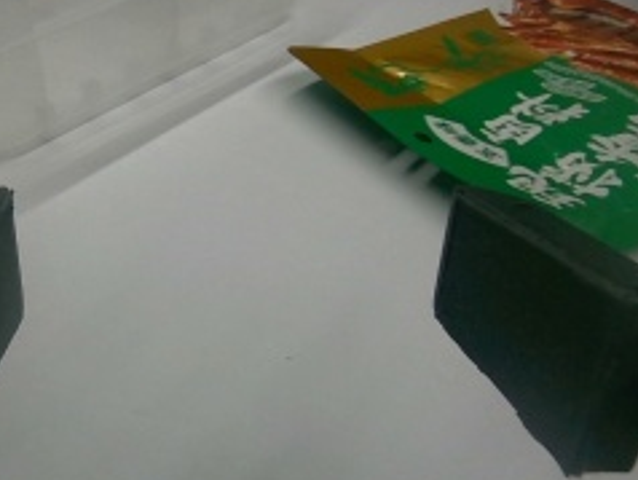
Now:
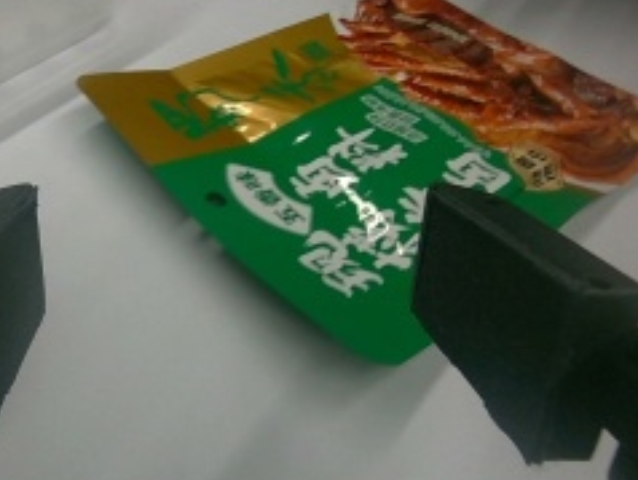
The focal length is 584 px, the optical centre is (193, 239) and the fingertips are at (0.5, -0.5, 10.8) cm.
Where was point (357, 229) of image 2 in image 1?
[550, 167]
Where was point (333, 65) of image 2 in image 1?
[501, 48]
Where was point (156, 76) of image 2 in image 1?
[346, 53]
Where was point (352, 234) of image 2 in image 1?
[546, 170]
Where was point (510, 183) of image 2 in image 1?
out of view
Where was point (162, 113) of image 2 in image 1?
[360, 77]
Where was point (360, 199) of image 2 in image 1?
[549, 144]
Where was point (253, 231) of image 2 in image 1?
[462, 162]
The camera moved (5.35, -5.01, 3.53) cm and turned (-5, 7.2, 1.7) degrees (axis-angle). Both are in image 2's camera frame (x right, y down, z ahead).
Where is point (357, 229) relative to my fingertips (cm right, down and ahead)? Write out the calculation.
In image 1: (550, 167)
Lens distortion: small
With the camera's turn undone = (550, 167) rotated by (5, -7.2, -1.7) degrees = (457, 112)
Disparity in y = 112 - 229 = -117 px
Pixels from centre = 112 - 239 = -127 px
Depth = (focal length · move down - pixels from centre · move ahead) / disparity = (584 · (-5.01) - (-127) · 3.53) / (-117) = (-2925.84 - (-448.31)) / (-117) = -2477.53 / (-117) = 21.2 cm
Right of the camera = (x - centre x) · depth / focal length = (357 - 193) · 21.2 / 584 = 6.0 cm
Down from the camera = (y - centre y) · depth / focal length = (229 - 239) · 21.2 / 584 = -0.4 cm
Offset = (right, down, depth) - fingertips = (6.0, -0.4, 21.2) - (0.5, -0.5, 10.8) = (5.5, 0.1, 10.4) cm
Is that point where the fingertips would close? no
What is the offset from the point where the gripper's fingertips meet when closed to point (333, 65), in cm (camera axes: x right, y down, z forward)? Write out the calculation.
In image 1: (501, 48)
Lens distortion: small
With the camera's turn undone = (501, 48) rotated by (5, -7.2, -1.7) degrees = (415, -6)
Disparity in x = 415 - 333 = 82 px
Pixels from centre = 415 - 193 = 222 px
Depth = (focal length · move right - pixels from centre · move ahead) / disparity = (584 · 5.35 - 222 · 3.53) / 82 = (3124.4 - 783.66) / 82 = 2340.74 / 82 = 28.5 cm
Right of the camera = (x - centre x) · depth / focal length = (333 - 193) · 28.5 / 584 = 6.8 cm
Down from the camera = (y - centre y) · depth / focal length = (65 - 239) · 28.5 / 584 = -8.5 cm
Offset = (right, down, depth) - fingertips = (6.8, -8.5, 28.5) - (0.5, -0.5, 10.8) = (6.3, -8.0, 17.7) cm
Is that point where the fingertips would close? no
